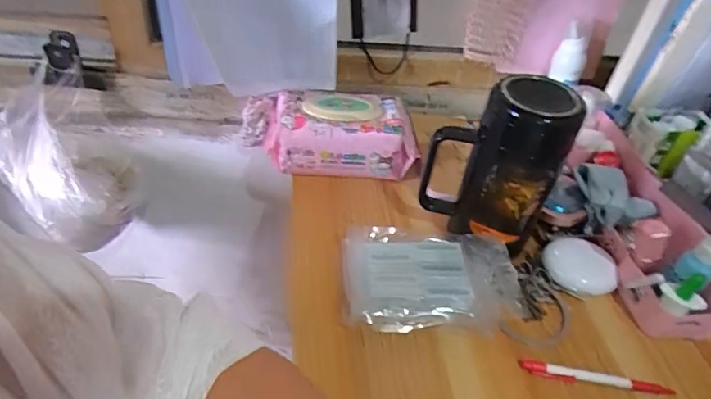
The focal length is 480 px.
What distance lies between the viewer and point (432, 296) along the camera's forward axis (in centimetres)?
47.1

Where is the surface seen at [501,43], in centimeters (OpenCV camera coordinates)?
(21.0, -22.6, 70.6)

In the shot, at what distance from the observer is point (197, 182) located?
769 millimetres

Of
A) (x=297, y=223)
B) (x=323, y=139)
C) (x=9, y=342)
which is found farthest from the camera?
(x=297, y=223)

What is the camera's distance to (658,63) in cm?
60.1

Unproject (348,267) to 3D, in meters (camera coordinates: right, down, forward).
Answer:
(-0.007, 0.069, 0.490)

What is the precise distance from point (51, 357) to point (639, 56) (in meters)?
0.704

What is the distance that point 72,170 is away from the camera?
61.3 centimetres

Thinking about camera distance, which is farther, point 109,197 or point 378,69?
point 378,69

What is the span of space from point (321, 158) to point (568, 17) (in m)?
0.421

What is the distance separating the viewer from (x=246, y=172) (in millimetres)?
762

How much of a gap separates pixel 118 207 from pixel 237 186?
19.2 cm

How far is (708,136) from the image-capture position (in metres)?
0.583

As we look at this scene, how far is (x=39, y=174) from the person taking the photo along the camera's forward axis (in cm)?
63.0

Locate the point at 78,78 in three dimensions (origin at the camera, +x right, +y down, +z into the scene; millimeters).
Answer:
(-374, -163, 640)

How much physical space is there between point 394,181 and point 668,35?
14.37 inches

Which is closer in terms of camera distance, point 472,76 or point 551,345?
point 551,345

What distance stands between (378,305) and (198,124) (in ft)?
1.366

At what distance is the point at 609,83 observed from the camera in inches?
26.56

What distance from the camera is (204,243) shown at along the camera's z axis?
0.842 m

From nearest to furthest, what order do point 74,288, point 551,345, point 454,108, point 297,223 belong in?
point 74,288 → point 551,345 → point 454,108 → point 297,223

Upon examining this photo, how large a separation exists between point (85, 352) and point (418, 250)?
336 mm

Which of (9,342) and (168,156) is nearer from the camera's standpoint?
(9,342)
